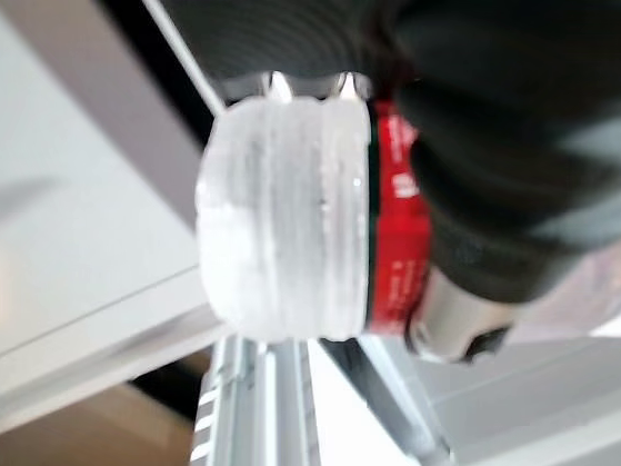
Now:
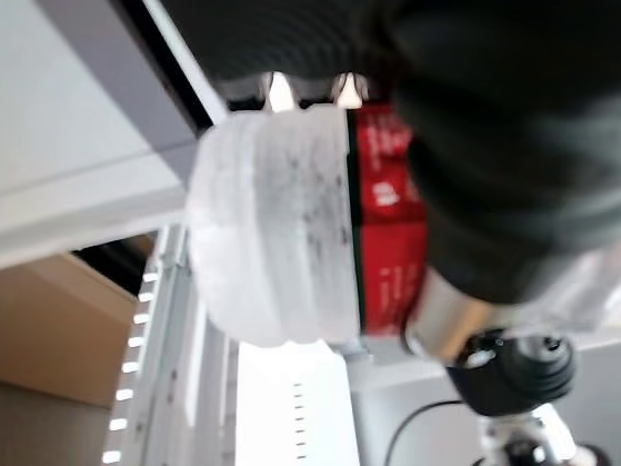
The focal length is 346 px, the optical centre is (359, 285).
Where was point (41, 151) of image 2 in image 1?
[103, 282]
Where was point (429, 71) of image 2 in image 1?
on the gripper
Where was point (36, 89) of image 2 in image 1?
[99, 220]
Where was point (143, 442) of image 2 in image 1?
out of view
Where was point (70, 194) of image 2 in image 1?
[130, 321]
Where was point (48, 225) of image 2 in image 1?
[107, 358]
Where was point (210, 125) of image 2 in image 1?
hidden
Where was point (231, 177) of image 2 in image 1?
moved
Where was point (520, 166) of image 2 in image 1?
on the gripper
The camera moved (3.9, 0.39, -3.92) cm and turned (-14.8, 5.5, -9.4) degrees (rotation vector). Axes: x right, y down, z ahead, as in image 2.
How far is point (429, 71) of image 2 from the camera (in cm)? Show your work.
Same point in image 1: it moves with the camera, so can't triangulate
Depth ≈ 5.3 cm
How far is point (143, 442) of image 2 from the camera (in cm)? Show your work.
Same point in image 1: out of view, so can't triangulate
Depth ≈ 29.2 cm
